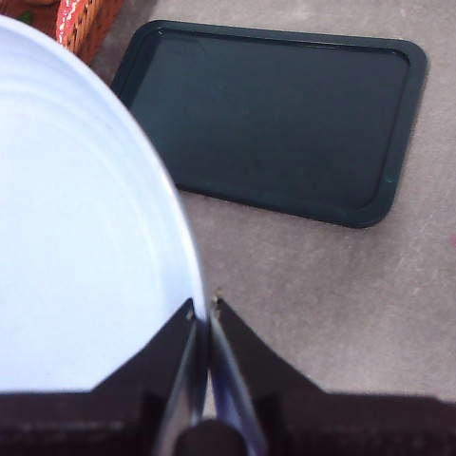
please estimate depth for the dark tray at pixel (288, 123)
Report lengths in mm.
351 mm
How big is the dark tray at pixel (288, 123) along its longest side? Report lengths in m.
0.261 m
